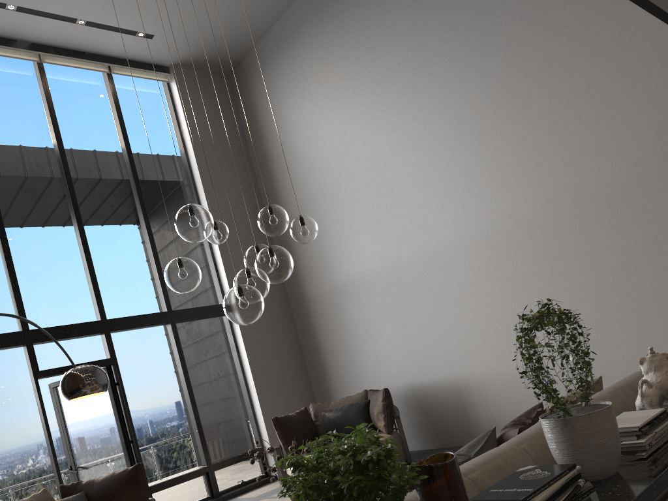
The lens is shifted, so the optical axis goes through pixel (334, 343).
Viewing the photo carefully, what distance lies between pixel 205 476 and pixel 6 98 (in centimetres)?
511

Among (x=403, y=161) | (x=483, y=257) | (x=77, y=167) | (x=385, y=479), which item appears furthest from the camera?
(x=77, y=167)

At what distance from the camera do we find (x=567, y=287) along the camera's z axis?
212 inches

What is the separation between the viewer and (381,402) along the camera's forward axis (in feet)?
20.7

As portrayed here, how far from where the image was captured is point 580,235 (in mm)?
5216

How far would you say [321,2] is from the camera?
7.04m

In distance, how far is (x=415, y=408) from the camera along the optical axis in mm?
7005

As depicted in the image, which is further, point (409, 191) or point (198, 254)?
point (198, 254)

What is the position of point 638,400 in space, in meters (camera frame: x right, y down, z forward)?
(1.17, 0.22, 2.19)

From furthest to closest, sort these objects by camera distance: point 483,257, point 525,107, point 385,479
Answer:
point 483,257, point 525,107, point 385,479

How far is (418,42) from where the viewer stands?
6.12 metres

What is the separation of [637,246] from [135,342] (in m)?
5.59

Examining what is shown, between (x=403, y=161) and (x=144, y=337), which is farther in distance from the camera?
(x=144, y=337)

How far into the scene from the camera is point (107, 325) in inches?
268

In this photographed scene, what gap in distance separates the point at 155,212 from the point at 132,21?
227cm

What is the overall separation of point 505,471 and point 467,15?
5.35 meters

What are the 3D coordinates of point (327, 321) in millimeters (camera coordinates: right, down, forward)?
(-86, -298, 7912)

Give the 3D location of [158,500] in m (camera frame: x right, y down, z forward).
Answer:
(-2.10, 1.89, 6.85)

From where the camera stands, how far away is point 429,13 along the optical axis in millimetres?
5971

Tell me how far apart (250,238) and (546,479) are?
285 inches

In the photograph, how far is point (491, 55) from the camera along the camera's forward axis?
5.55 metres

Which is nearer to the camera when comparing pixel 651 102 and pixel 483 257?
pixel 651 102

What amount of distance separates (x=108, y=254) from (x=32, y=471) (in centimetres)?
271
